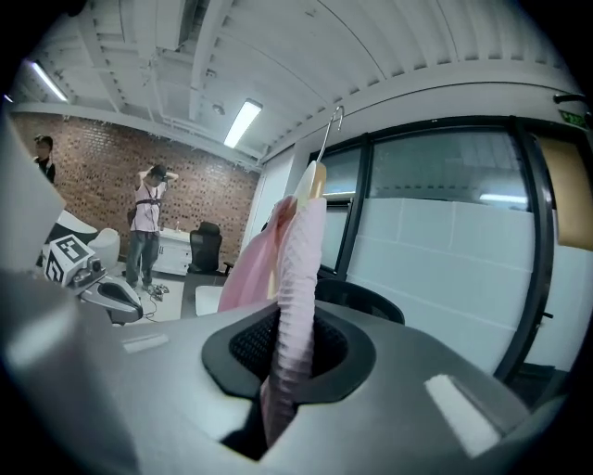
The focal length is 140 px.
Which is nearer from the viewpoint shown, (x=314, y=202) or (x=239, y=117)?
(x=314, y=202)

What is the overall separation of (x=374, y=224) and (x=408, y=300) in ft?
2.315

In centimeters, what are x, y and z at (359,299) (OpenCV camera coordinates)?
(17.4, 18.3, 34.9)

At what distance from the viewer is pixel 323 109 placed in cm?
139.3

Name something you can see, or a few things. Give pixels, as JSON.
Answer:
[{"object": "pink cloth", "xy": [299, 277]}]

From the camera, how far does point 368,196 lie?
52.40 inches

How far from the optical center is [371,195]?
1306 millimetres

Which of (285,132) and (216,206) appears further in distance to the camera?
(216,206)

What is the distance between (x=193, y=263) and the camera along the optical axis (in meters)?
1.589

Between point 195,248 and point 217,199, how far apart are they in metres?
1.240

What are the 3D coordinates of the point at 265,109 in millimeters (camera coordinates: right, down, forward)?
(-437, -1740, 1563)

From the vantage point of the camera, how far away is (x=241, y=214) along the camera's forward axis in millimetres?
2846

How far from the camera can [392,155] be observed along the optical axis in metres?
1.169

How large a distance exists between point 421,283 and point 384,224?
22.49 inches

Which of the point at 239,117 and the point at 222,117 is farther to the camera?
the point at 222,117

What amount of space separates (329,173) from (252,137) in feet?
5.511

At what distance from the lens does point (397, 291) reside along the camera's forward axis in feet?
3.076

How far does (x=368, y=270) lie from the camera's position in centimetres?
116.9
